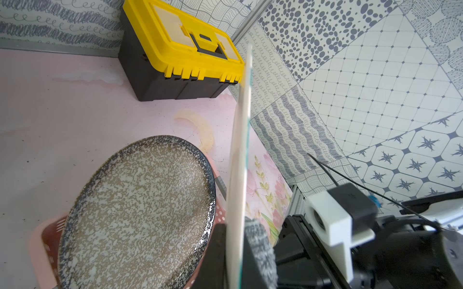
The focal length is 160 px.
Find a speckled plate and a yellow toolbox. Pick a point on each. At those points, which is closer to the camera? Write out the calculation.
Speckled plate: pixel (139, 225), depth ≈ 25.8 cm
Yellow toolbox: pixel (180, 59), depth ≈ 35.9 cm
Depths: 25.8 < 35.9
Closer: speckled plate
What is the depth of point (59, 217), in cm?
19.5
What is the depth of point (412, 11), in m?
0.481
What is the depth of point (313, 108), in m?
0.696
